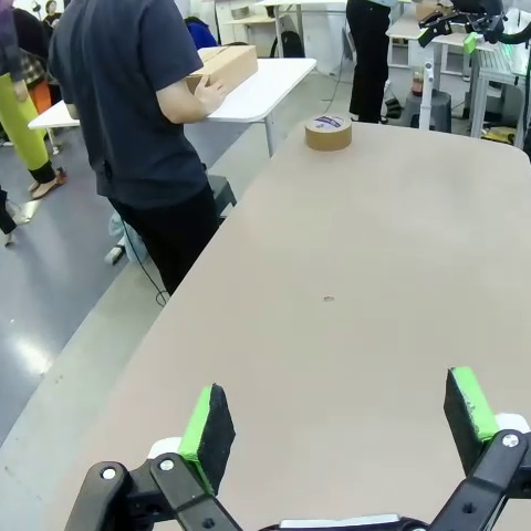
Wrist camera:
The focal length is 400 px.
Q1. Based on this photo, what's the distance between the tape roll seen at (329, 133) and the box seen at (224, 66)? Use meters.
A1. 0.596

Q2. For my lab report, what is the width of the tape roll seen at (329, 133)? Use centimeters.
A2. 10.7

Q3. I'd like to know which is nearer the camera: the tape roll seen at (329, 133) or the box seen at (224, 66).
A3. tape roll

